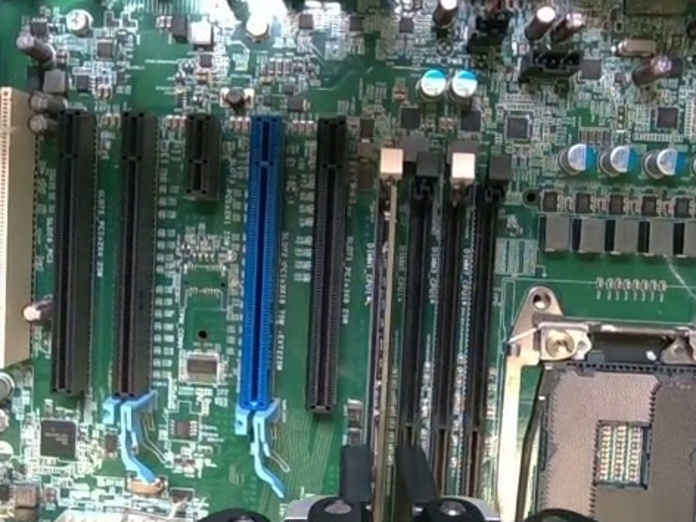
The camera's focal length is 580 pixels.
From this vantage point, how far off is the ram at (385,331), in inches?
around 7.3 in
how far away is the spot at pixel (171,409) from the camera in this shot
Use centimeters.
around 19.0 cm
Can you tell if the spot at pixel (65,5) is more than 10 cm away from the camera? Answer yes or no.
yes
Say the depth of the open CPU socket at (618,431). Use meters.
around 0.185 m
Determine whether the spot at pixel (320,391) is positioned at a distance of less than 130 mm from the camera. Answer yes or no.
no
